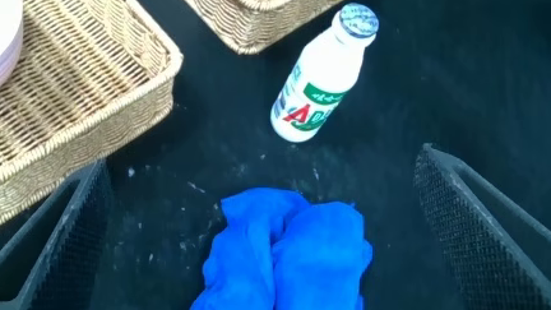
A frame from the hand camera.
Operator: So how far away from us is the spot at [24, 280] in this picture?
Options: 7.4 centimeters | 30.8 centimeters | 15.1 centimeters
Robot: 7.4 centimeters
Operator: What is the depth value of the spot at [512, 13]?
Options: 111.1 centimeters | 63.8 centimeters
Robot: 63.8 centimeters
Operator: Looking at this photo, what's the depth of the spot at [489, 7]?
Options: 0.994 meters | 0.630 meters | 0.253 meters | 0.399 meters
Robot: 0.630 meters
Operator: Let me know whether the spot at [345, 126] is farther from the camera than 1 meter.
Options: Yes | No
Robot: No
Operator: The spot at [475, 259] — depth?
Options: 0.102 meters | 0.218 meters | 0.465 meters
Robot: 0.102 meters
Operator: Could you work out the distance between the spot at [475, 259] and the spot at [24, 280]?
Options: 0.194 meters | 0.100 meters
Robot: 0.100 meters
